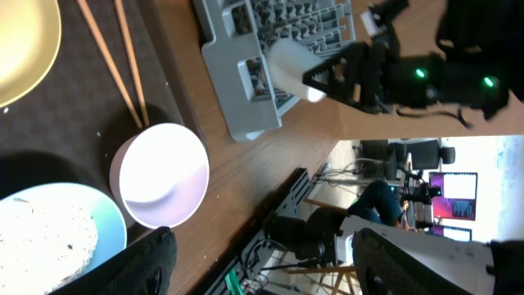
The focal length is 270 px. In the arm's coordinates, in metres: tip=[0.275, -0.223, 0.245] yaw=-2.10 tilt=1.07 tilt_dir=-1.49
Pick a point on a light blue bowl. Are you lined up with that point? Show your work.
Light blue bowl: pixel (106, 214)
Where the gripper would land if it went straight down: (37, 196)
Gap right in the picture ≈ 0.052 m
Gap up in the picture ≈ -0.020 m
Picture right, in the arm's axes = (cos(yaw), sin(yaw)) = (cos(-2.10), sin(-2.10)) = (-0.505, -0.863)
Picture up, in the arm's axes = (-sin(yaw), cos(yaw)) = (0.863, -0.505)
Move = gap right · picture right + gap up · picture up = 0.052 · (-0.505, -0.863) + (-0.020) · (0.863, -0.505) = (-0.044, -0.035) m
Goal = tip + move = (0.275, -0.223) + (-0.044, -0.035) = (0.231, -0.258) m
Distance to move = √((-0.044)² + (-0.035)²) = 0.056 m
Lined up (within 0.02 m)? 0.056 ≥ 0.02, so no
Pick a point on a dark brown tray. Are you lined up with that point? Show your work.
Dark brown tray: pixel (68, 124)
Where the gripper would land if it went straight down: (37, 196)
Gap right in the picture ≈ 0.026 m
Gap up in the picture ≈ 0.067 m
Picture right, in the arm's axes = (cos(yaw), sin(yaw)) = (cos(-2.10), sin(-2.10)) = (-0.505, -0.863)
Picture up, in the arm's axes = (-sin(yaw), cos(yaw)) = (0.863, -0.505)
Move = gap right · picture right + gap up · picture up = 0.026 · (-0.505, -0.863) + 0.067 · (0.863, -0.505) = (0.045, -0.056) m
Goal = tip + move = (0.275, -0.223) + (0.045, -0.056) = (0.320, -0.279) m
Distance to move = √(0.045² + (-0.056)²) = 0.072 m
Lined up (within 0.02 m)? 0.072 ≥ 0.02, so no
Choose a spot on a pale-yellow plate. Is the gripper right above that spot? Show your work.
Pale-yellow plate: pixel (29, 16)
Where the gripper would land if it went straight down: (37, 196)
Gap right in the picture ≈ -0.010 m
Gap up in the picture ≈ 0.156 m
Picture right, in the arm's axes = (cos(yaw), sin(yaw)) = (cos(-2.10), sin(-2.10)) = (-0.505, -0.863)
Picture up, in the arm's axes = (-sin(yaw), cos(yaw)) = (0.863, -0.505)
Move = gap right · picture right + gap up · picture up = -0.010 · (-0.505, -0.863) + 0.156 · (0.863, -0.505) = (0.140, -0.070) m
Goal = tip + move = (0.275, -0.223) + (0.140, -0.070) = (0.415, -0.293) m
Distance to move = √(0.140² + (-0.070)²) = 0.157 m
Lined up (within 0.02 m)? 0.157 ≥ 0.02, so no
